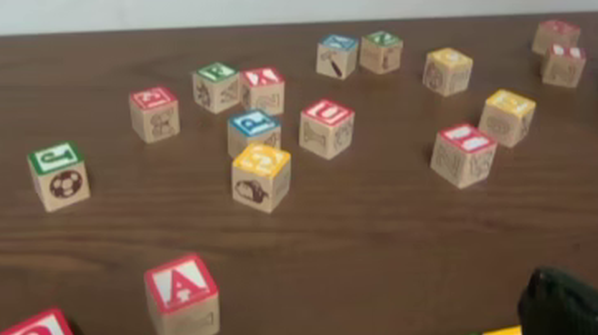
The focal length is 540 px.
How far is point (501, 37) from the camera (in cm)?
60.3
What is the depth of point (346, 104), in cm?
47.6
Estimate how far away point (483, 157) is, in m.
0.371
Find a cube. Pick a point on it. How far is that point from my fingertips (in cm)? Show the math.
Where the fingertips would meet: pixel (247, 298), depth ≈ 9.5 cm
Cube: pixel (56, 164), depth ≈ 35.0 cm
Ahead = object depth − fingertip depth = 35.0 − 9.5 = 25.5 cm
Right of the fingertips ≈ -12.7 cm
Down from the fingertips ≈ 0.3 cm
Distance = √(ahead² + right² + down²) = √(25.5² + (-12.7)² + 0.3²) = 28.5 cm
